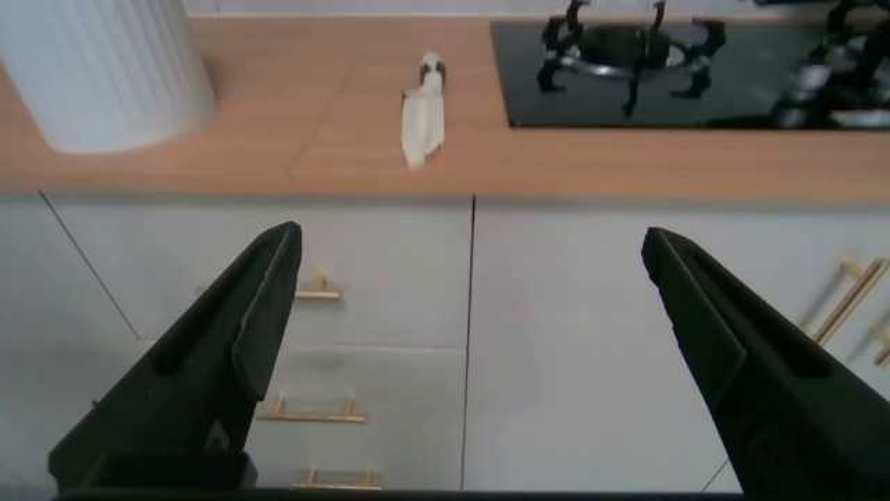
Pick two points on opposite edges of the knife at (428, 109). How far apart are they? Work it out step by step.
Real size ≈ 4.1 cm
Endpoints: (400, 109), (444, 110)
Size in the image = √((444 − 400)² + (110 − 109)²) = 44 px
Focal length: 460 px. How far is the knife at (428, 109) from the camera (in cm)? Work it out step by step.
Depth = focal length × real size / size in the image = 460 × 4.1 / 44 = 42.9 cm
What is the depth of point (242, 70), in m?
0.555
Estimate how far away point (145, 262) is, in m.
0.424
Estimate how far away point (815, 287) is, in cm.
42.8
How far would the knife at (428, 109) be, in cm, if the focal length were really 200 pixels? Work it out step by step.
Depth = focal length × real size / size in the image = 200 × 4.1 / 44 = 18.6 cm
